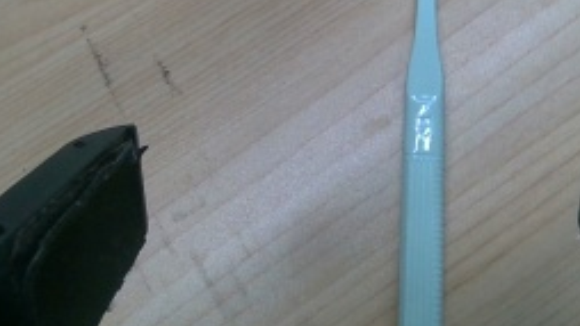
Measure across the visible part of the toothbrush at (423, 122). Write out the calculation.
True span ≈ 1.2 cm
Opposite edges: (405, 122), (444, 123)
Span in pixels = √((444 - 405)² + (123 - 122)²) = 39 px
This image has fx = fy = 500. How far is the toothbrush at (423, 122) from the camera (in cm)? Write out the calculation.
Distance from the camera = focal length × true span / span in pixels = 500 × 1.2 / 39 = 15.4 cm
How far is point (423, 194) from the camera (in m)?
0.15
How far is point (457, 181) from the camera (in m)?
0.15
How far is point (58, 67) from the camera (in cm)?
19.2
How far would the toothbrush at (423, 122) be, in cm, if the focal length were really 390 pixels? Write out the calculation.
Distance from the camera = focal length × true span / span in pixels = 390 × 1.2 / 39 = 12.0 cm
